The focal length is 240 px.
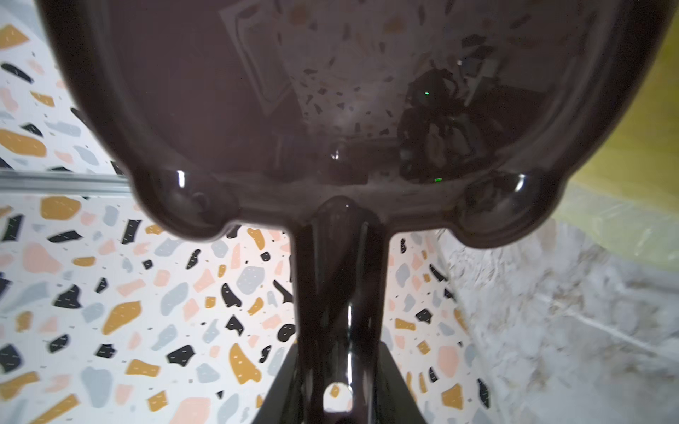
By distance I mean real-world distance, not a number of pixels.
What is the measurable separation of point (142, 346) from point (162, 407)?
0.102 meters

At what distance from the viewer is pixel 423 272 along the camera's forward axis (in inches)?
24.34

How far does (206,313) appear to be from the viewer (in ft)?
1.516

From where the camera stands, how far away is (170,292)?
46.3 cm

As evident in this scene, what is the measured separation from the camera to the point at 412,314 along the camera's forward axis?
557mm

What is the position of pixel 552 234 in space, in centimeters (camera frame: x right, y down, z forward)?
(32.4, 1.3, 35.4)

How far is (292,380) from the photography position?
66 mm

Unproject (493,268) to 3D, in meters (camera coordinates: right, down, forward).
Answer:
(0.296, 0.077, 0.446)

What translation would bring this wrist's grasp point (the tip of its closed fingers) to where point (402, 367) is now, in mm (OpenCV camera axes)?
(140, 227, 401)

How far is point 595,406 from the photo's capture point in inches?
12.16

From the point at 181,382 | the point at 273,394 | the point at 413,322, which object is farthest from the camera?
the point at 413,322

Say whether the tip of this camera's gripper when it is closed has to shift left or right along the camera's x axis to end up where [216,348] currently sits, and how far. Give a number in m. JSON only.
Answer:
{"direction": "left", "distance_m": 0.219}

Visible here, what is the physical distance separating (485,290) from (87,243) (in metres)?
0.781

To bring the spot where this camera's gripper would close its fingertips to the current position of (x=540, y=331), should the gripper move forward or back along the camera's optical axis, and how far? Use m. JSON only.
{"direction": "forward", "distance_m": 0.276}

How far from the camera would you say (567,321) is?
1.109 feet

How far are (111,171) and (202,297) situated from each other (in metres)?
0.313

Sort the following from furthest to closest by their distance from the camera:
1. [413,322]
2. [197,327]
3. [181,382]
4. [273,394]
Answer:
1. [413,322]
2. [197,327]
3. [181,382]
4. [273,394]

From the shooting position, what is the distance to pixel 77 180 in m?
0.484

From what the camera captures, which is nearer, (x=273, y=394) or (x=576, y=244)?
(x=273, y=394)

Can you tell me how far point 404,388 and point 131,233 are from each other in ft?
2.018

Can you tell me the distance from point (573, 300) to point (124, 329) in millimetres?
716

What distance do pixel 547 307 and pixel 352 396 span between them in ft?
1.442

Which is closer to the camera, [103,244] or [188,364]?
[188,364]

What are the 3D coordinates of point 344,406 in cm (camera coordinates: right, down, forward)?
(0.3, 4.5, 6.4)

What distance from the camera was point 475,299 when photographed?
1.598 ft

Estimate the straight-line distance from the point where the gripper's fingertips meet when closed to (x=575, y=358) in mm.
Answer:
428

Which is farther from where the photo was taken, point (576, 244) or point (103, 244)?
point (103, 244)
